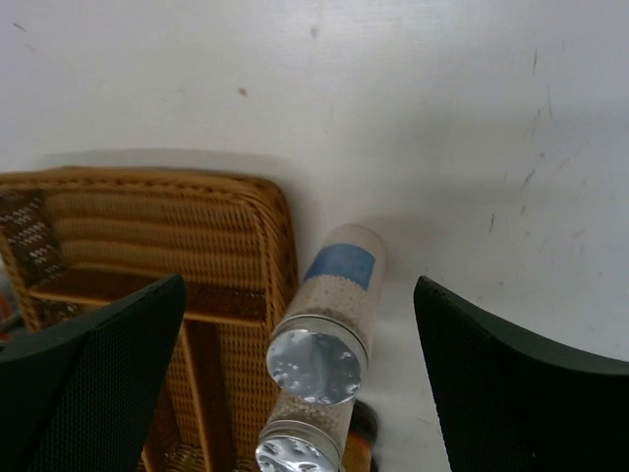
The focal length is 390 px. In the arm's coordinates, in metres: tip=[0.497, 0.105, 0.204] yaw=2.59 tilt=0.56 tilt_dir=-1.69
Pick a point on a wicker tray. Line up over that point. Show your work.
Wicker tray: at (90, 235)
Where the gripper would land: (366, 180)
Gap right in the image: about -0.285 m
Gap up in the image: about -0.075 m
Image right, in the arm's axes = (cos(yaw), sin(yaw)) = (cos(2.59), sin(2.59)) = (-0.852, 0.524)
Image up, in the arm's axes = (-sin(yaw), cos(yaw)) = (-0.524, -0.852)
Move = gap right * image right + gap up * image up = -0.285 * (-0.852, 0.524) + (-0.075) * (-0.524, -0.852) = (0.282, -0.085) m
New position = tip + move = (0.497, 0.105) + (0.282, -0.085) = (0.779, 0.020) m
Length of the move = sqrt(0.282^2 + (-0.085)^2) = 0.295 m
Already lined up (within 0.02 m)? 0.295 >= 0.02, so no
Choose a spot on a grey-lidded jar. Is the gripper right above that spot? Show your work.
Grey-lidded jar: at (317, 354)
Where the gripper would land: (366, 180)
Gap right in the image: about -0.003 m
Gap up in the image: about -0.065 m
Image right, in the arm's axes = (cos(yaw), sin(yaw)) = (cos(2.59), sin(2.59)) = (-0.852, 0.524)
Image up, in the arm's axes = (-sin(yaw), cos(yaw)) = (-0.524, -0.852)
Move = gap right * image right + gap up * image up = -0.003 * (-0.852, 0.524) + (-0.065) * (-0.524, -0.852) = (0.037, 0.054) m
New position = tip + move = (0.497, 0.105) + (0.037, 0.054) = (0.534, 0.159) m
Length of the move = sqrt(0.037^2 + 0.054^2) = 0.065 m
Lined up (within 0.02 m)? 0.065 >= 0.02, so no
